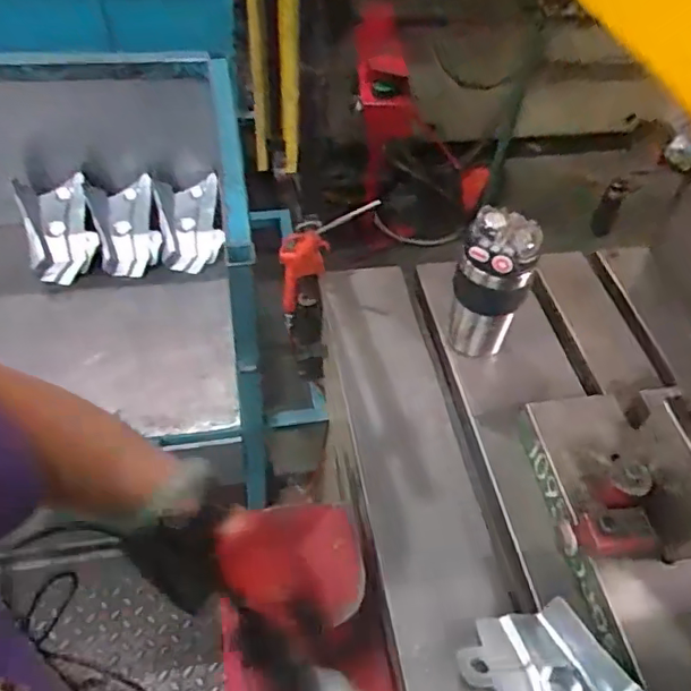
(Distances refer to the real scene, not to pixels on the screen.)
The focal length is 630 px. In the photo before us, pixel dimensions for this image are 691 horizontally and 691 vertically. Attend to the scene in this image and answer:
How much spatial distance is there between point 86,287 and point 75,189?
191 millimetres

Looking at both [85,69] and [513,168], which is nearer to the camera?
[85,69]

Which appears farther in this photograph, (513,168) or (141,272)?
(513,168)

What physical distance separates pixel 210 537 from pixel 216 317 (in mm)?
813

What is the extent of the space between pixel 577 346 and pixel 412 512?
1.018 ft

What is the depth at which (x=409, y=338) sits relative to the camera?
78.2 cm

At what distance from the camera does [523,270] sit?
2.213 feet

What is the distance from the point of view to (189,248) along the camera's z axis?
1276 millimetres

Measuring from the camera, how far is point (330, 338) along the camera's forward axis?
2.530ft

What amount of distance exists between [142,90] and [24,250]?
390 millimetres

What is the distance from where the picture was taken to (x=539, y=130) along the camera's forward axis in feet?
8.249

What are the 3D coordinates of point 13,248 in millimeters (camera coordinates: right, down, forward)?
(-651, -190, 1232)

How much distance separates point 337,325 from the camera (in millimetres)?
779

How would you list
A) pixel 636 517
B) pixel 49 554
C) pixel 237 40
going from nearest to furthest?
pixel 49 554 < pixel 636 517 < pixel 237 40

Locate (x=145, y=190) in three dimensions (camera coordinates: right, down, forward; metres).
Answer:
(-0.398, -0.308, 1.254)

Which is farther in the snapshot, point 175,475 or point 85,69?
point 85,69

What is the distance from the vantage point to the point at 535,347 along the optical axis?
779mm

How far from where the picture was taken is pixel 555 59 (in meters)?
2.170

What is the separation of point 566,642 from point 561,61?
213.5 centimetres

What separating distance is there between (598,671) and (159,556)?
38.5 cm

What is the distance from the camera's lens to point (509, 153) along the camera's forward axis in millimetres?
2603

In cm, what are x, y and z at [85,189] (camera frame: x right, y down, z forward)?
(-51.2, -30.7, 124.1)

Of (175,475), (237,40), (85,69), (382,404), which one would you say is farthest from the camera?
(237,40)
